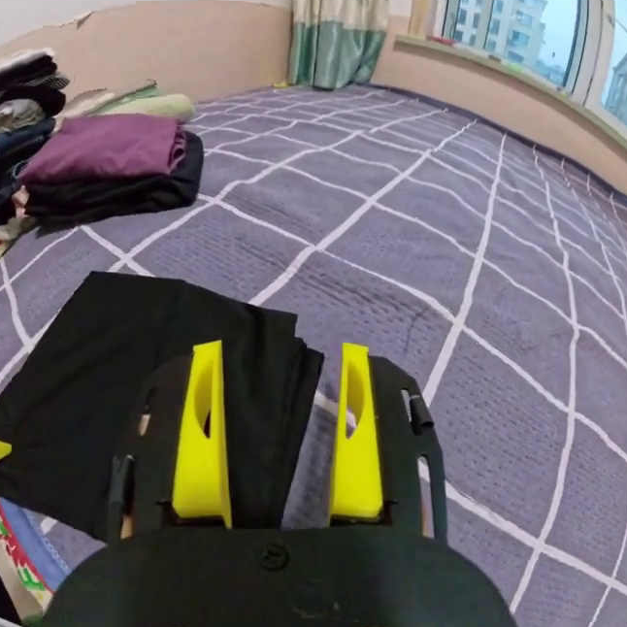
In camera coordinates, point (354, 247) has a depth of 12.8 inches.
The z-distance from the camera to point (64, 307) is 8.9 inches.
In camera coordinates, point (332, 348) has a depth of 9.3 inches.
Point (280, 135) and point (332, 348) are 22.6 inches apart.
